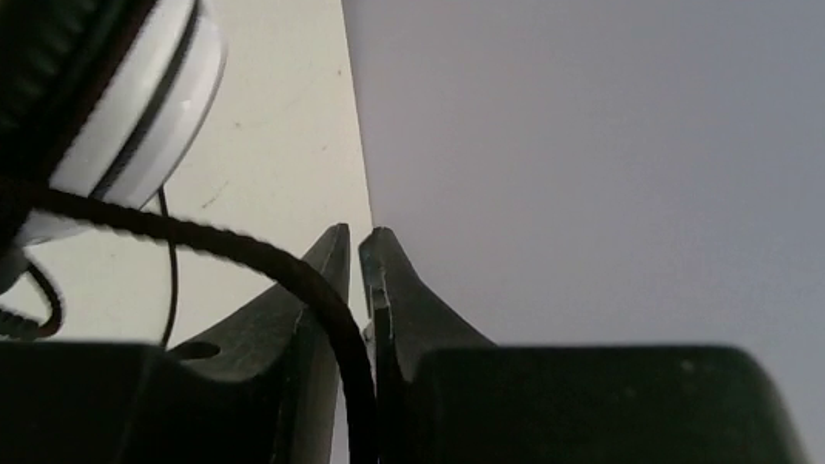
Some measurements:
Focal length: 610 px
- left shift needed to align gripper with the earcup at pixel (x=108, y=54)?
A: No
B: Yes
- B
- remaining end effector advance to the earcup at pixel (x=108, y=54)?
A: 2.5 cm
B: 6.6 cm
C: 10.8 cm
D: 4.1 cm
- A
